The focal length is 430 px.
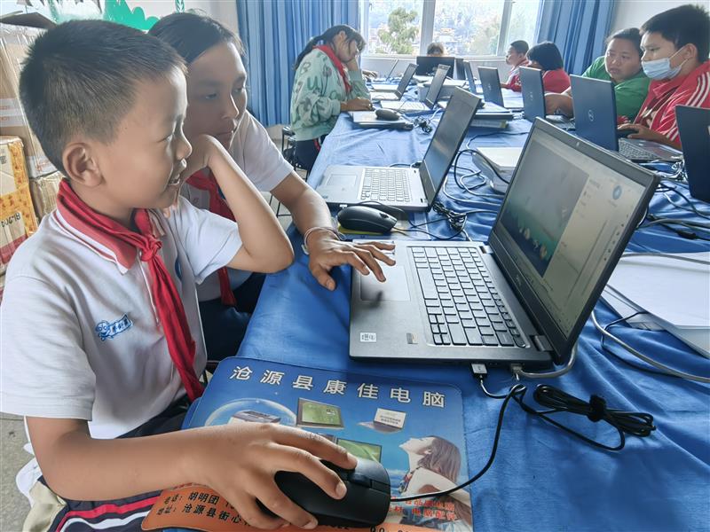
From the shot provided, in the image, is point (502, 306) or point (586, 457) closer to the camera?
point (586, 457)

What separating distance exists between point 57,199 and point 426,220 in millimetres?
753

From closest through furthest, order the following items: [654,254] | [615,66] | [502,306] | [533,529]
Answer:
[533,529] → [502,306] → [654,254] → [615,66]

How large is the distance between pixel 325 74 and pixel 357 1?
7.85 ft

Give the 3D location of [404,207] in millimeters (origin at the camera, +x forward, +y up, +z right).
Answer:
(1092, 150, 125)

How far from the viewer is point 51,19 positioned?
202 centimetres

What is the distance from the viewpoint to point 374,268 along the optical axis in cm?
72

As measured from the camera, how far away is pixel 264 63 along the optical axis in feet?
15.2

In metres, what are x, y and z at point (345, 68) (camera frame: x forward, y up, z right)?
(2.95, 1.36, -0.06)

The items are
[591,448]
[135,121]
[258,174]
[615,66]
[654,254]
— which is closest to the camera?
[591,448]

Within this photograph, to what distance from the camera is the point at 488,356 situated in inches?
21.5

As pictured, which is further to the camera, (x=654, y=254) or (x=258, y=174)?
(x=258, y=174)

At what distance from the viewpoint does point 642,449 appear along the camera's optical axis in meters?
0.44

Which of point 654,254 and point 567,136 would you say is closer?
point 567,136

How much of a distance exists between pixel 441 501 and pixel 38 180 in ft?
7.01

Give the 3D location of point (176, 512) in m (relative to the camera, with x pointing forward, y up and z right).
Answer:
(0.38, -0.22, -0.16)

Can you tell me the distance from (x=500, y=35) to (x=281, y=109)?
8.74 feet

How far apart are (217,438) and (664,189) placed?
1.34 meters

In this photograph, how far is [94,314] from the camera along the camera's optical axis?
571mm

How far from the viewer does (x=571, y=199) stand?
60 centimetres

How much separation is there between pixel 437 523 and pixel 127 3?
11.0 ft

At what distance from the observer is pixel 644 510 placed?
39 cm

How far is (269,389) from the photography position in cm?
49
